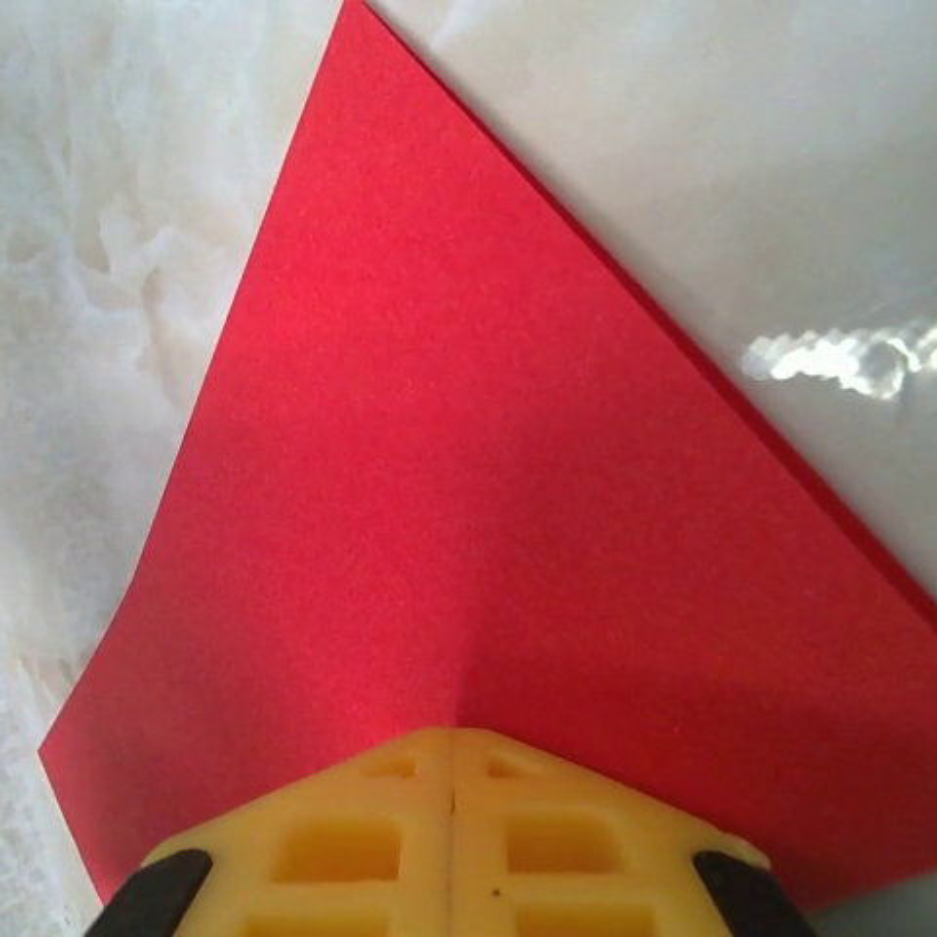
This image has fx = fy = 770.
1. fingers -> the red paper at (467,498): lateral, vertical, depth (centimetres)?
0.1cm right, 3.5cm up, 0.4cm forward
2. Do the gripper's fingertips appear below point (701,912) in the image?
no
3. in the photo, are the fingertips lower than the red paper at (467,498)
yes
